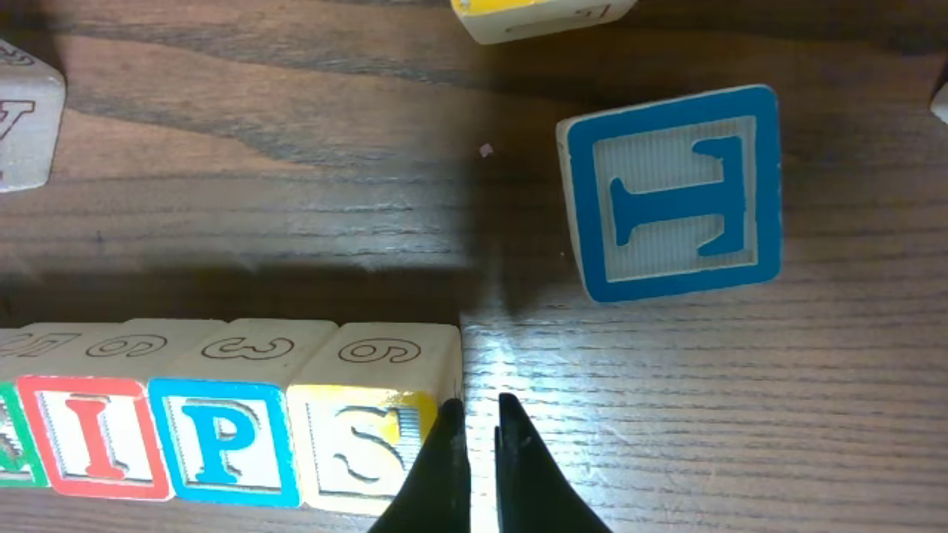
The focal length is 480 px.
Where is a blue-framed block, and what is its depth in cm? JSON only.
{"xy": [674, 193], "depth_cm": 7.2}
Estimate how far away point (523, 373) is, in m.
0.12
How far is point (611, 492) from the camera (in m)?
0.12
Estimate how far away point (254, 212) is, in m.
0.12
